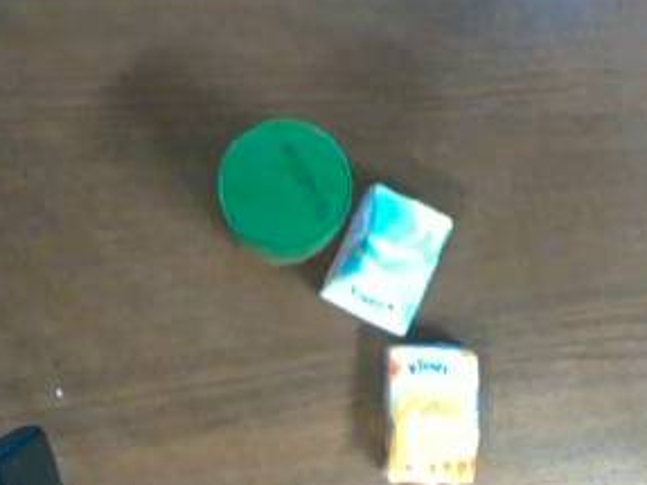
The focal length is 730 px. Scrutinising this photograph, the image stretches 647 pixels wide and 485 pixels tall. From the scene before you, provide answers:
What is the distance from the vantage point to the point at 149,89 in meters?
0.452

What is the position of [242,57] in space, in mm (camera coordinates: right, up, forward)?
(-49, 114, 458)

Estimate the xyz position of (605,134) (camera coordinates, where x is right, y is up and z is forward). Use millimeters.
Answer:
(189, 72, 469)

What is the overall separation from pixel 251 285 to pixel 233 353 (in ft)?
0.131

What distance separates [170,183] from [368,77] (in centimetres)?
13.8

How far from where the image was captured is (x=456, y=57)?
467mm

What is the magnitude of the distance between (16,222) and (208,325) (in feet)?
0.399

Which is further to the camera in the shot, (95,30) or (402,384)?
(95,30)

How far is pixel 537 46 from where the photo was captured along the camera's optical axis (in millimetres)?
472

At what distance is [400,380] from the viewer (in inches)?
16.48

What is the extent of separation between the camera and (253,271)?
1.458 feet

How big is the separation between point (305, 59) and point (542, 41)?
15.9cm

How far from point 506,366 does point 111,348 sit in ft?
0.760

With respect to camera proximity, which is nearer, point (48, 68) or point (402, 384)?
point (402, 384)

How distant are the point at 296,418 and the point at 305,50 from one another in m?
0.223

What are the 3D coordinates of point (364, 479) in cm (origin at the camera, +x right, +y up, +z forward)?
(2.5, -13.8, 43.5)

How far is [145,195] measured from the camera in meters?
0.445

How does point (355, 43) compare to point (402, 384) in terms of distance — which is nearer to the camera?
point (402, 384)

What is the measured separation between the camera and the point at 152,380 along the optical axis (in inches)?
17.09

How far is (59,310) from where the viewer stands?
435 mm

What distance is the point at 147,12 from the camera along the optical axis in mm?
457
